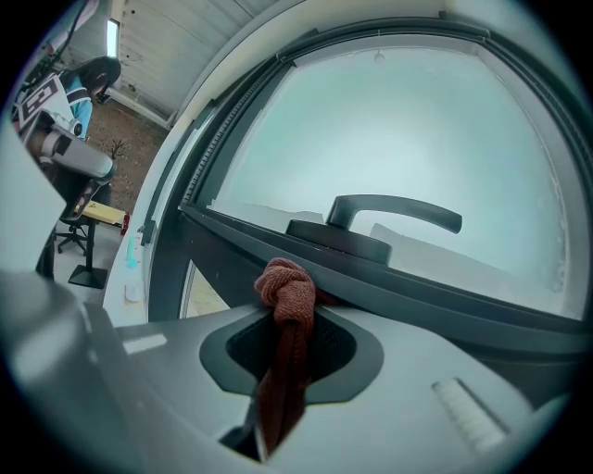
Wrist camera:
Prompt: Is the distance from the camera to the cloth located at (286, 290) greater than the distance to the surface at (297, 180)?
Response: No

Prompt: What's the range from the camera to the surface at (294, 178) (meters)? Roughly is fine.
Response: 0.24 metres

Prompt: the depth at the surface at (243, 262) (meters)? Roughly is fine.
Response: 0.15 metres

Prompt: What's the distance from my viewpoint to the surface at (282, 132) (meters)? Roughly is fine.
Response: 0.30 metres

Prompt: Give the depth of the surface at (406, 319) relative to the camera. In meters, please. Roughly is fine.
Response: 0.06 metres

Prompt: Could you check which is nearer to the camera, the surface at (388, 166) or the surface at (190, 230)?
Response: The surface at (388, 166)

Prompt: Not the pixel distance, the real one: how far is the surface at (243, 262) from the cloth located at (286, 290) (meters)? Roughly is fine.
Response: 0.09 metres

